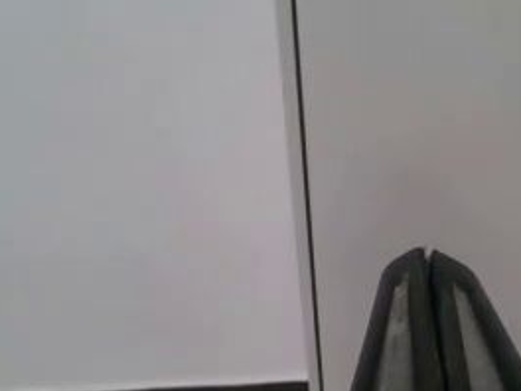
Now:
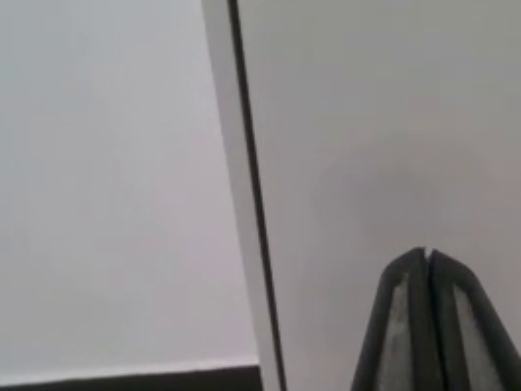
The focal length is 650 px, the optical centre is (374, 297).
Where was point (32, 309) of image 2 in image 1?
[137, 338]
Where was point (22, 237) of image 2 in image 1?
[137, 290]
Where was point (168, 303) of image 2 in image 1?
[235, 335]
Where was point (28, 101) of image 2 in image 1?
[154, 204]
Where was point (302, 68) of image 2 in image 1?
[356, 258]
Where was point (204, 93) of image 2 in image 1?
[273, 201]
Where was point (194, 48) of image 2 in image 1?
[269, 174]
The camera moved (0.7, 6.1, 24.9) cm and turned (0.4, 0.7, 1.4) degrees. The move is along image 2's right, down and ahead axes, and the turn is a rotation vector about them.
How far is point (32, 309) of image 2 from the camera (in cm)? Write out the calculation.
Match in image 1: (137, 338)
Lens distortion: small
With the camera's turn undone = (137, 338) rotated by (-0.4, -0.7, -1.4) degrees = (129, 349)
Shift in x = 129 - 32 = 97 px
Pixels from centre = 129 - 374 = -245 px
Depth = (focal length * move right - pixels from centre * move ahead) / shift = (650 * 0.7 - (-245) * 24.9) / 97 = (455 - (-6100.5)) / 97 = 6555.5 / 97 = 67.6 cm
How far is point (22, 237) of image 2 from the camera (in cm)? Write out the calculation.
Match in image 1: (137, 290)
Lens distortion: small
With the camera's turn undone = (137, 290) rotated by (-0.4, -0.7, -1.4) degrees = (128, 300)
Shift in x = 128 - 22 = 106 px
Pixels from centre = 128 - 374 = -246 px
Depth = (focal length * move right - pixels from centre * move ahead) / shift = (650 * 0.7 - (-246) * 24.9) / 106 = (455 - (-6125.4)) / 106 = 6580.4 / 106 = 62.1 cm
